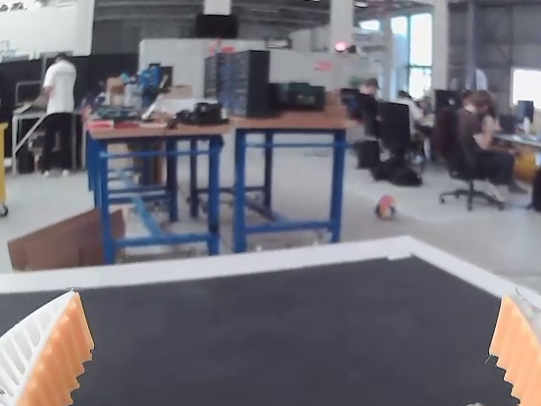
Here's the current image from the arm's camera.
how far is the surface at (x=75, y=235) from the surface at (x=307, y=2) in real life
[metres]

roughly 5.71m

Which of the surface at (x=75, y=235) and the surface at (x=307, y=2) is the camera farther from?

the surface at (x=307, y=2)

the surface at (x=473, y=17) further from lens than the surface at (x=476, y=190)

yes

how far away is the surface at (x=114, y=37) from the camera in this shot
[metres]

roughly 6.86m

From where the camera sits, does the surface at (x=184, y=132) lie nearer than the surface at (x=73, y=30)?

yes

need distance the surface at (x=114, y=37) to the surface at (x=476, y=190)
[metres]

roughly 5.07m

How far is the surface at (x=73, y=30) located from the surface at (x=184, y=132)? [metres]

roughly 4.88m

